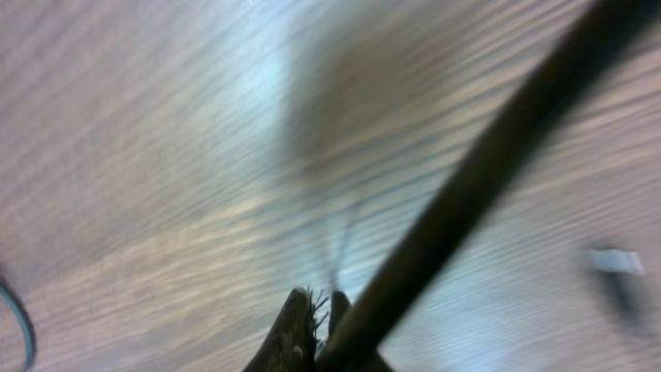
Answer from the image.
**Looking at this photo, what's the depth of point [27, 328]?
(A) 35.6 inches
(B) 17.5 inches
(C) 8.6 inches
(D) 4.2 inches**
C

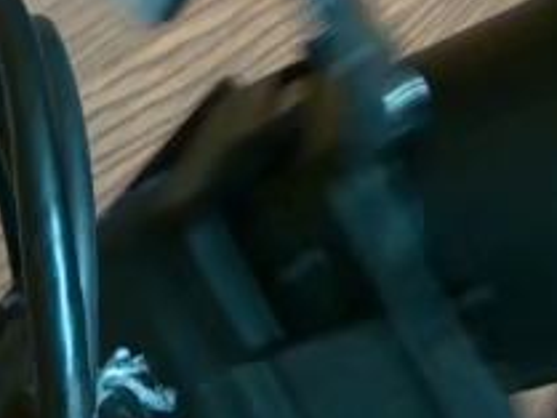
**Looking at this photo, what's the depth of point [339, 374]?
(A) 4.5 inches
(B) 2.7 inches**
A

